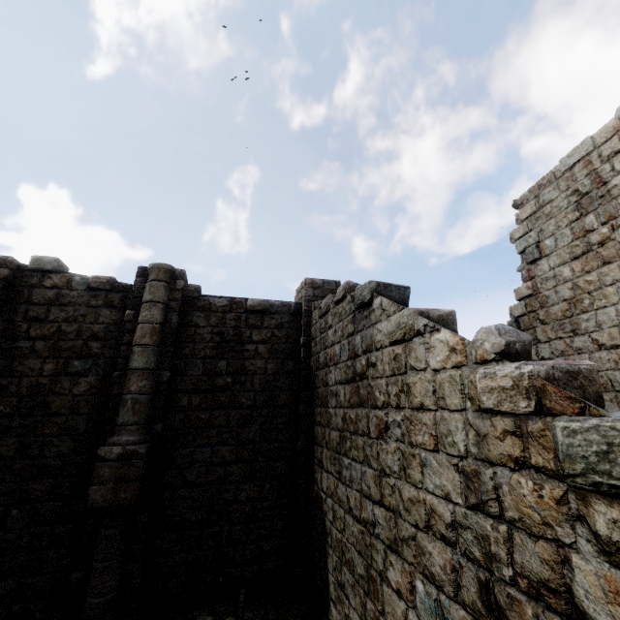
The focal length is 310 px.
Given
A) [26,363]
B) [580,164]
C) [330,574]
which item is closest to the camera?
[330,574]

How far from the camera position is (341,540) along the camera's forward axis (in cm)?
604

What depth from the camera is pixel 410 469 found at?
4145 mm

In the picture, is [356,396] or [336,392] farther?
[336,392]

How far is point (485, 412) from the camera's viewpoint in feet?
10.0

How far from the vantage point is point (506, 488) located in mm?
2803

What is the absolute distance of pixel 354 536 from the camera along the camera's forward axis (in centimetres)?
552

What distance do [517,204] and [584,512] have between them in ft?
28.7

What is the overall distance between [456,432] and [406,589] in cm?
233

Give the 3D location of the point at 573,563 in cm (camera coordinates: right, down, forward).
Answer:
(191, 184, 225)

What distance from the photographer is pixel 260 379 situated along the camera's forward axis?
30.3 ft

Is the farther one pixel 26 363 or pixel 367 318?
pixel 26 363

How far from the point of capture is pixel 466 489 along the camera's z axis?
323 cm

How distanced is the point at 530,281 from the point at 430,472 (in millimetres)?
6843

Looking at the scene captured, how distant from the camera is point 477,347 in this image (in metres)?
3.28

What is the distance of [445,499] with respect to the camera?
349cm

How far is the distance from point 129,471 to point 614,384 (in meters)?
10.5

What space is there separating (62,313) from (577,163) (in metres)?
13.3

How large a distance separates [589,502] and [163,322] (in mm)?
8921

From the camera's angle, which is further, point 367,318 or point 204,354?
point 204,354

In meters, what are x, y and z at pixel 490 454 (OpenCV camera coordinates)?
(1.74, 1.40, 2.99)

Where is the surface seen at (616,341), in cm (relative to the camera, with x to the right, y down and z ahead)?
(607, 62, 614)

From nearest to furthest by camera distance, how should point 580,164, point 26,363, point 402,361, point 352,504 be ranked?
point 402,361
point 352,504
point 580,164
point 26,363
